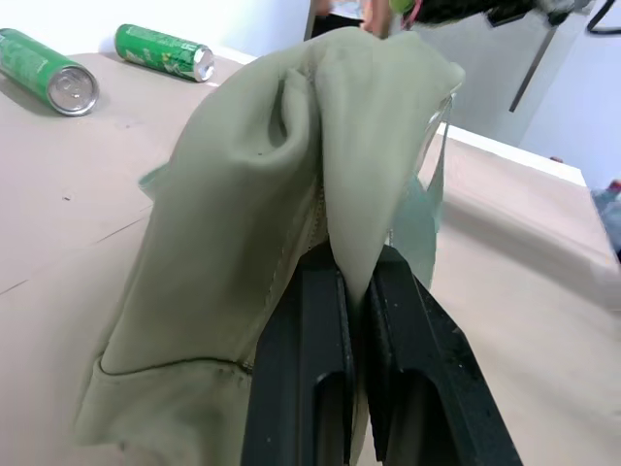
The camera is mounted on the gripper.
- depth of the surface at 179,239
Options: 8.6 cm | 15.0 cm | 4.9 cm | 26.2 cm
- 8.6 cm
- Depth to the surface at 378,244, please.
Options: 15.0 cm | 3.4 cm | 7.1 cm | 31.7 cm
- 7.1 cm
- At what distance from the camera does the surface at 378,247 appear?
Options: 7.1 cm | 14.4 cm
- 7.1 cm
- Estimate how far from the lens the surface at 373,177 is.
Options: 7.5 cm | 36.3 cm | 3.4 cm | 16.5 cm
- 7.5 cm
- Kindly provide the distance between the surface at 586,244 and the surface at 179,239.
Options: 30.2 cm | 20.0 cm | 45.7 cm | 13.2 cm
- 45.7 cm
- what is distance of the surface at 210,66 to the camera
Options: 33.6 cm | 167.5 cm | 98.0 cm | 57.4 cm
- 57.4 cm
